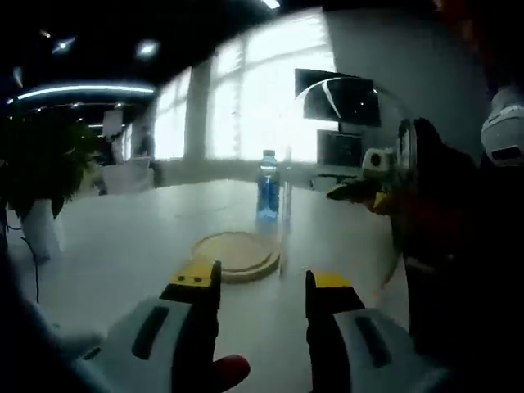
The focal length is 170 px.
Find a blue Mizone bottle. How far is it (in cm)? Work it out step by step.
Pixel: (268, 180)
Endpoints: (258, 184), (279, 184)
Span in pixels = 279 - 258 = 21 px
Physical span: about 6.6 cm
Depth = focal length * physical span / span in pixels = 170 * 6.6 / 21 = 53.4 cm
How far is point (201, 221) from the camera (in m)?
0.50
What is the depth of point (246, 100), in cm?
181.6
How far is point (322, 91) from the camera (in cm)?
96.5
